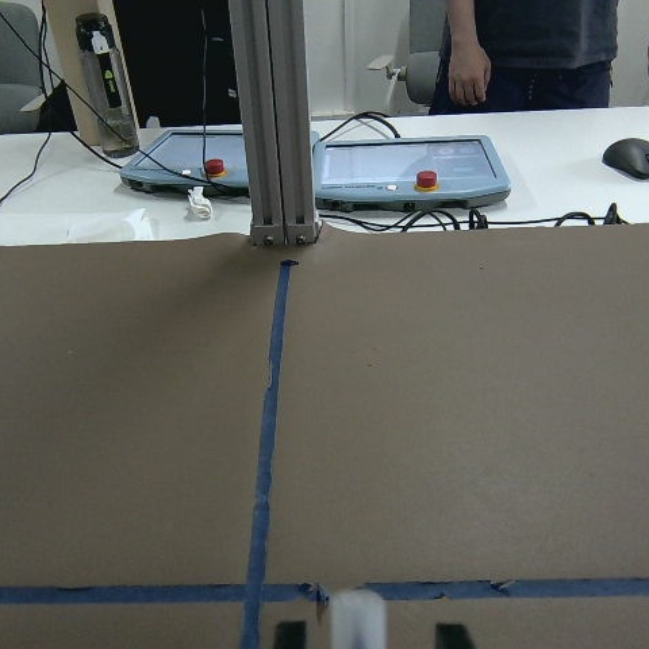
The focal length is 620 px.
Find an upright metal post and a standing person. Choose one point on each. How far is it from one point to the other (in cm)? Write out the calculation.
Upright metal post: at (276, 121), depth ≈ 55.8 cm
Standing person: at (546, 49), depth ≈ 139.4 cm
Difference in the image plane ≈ 69.8 cm
Depth difference = 139.4 - 55.8 = 83.6 cm
Distance = √(difference in the image plane² + depth difference²) = √(69.8² + 83.6²) = 108.9 cm
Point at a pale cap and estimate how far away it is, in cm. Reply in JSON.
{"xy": [358, 619], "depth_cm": 32.1}
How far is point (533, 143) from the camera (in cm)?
111.6
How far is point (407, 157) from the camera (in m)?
1.016
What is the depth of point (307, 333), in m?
0.522
